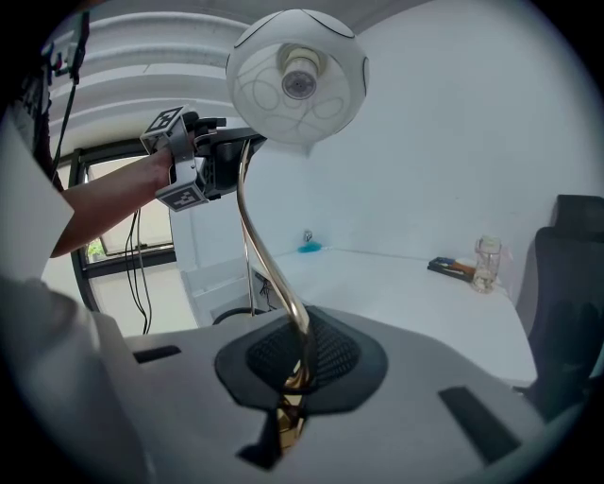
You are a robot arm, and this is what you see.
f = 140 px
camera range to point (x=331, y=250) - 105.5 cm
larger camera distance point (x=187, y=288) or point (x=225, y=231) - point (x=225, y=231)
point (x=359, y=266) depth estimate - 69.2 cm
